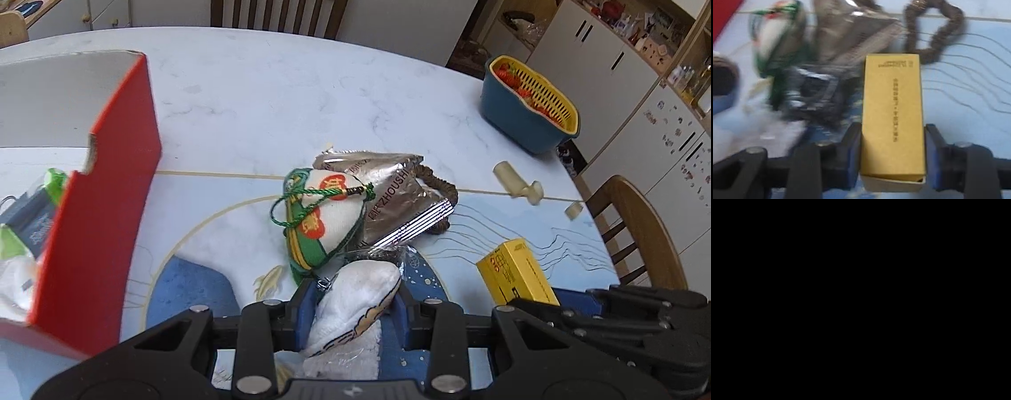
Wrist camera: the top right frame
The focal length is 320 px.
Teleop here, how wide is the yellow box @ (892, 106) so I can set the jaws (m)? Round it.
approximately 0.03 m
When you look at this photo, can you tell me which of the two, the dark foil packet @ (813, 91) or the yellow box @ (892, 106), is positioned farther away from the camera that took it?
the dark foil packet
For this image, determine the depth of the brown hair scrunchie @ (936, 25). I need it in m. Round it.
approximately 0.30 m
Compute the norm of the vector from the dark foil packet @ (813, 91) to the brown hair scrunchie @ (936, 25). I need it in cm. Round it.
approximately 13 cm
